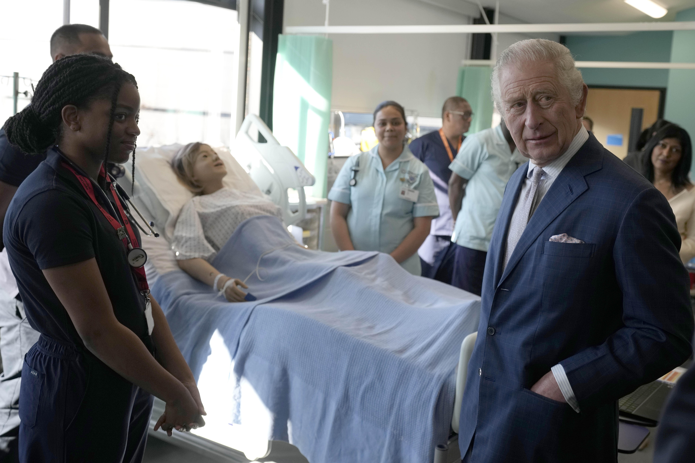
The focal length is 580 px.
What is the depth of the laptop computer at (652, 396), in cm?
194.9
